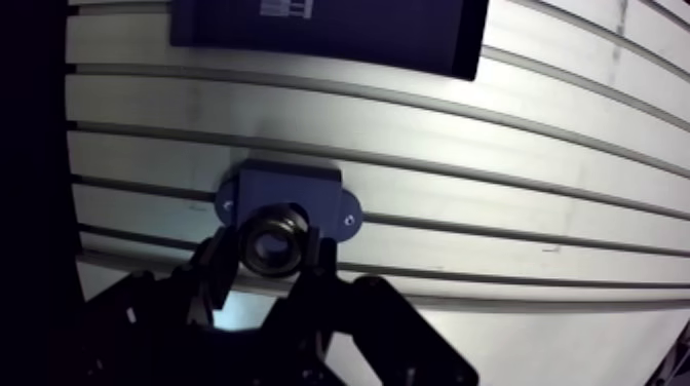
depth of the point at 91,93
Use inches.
Estimated at 11 inches.

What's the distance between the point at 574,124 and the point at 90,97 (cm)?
41 centimetres or so.

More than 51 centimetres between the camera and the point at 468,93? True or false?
False.

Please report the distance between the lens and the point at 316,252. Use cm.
Roughly 16 centimetres from the viewpoint.

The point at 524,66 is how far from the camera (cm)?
Approximately 28 centimetres.

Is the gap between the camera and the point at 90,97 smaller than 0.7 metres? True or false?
True.

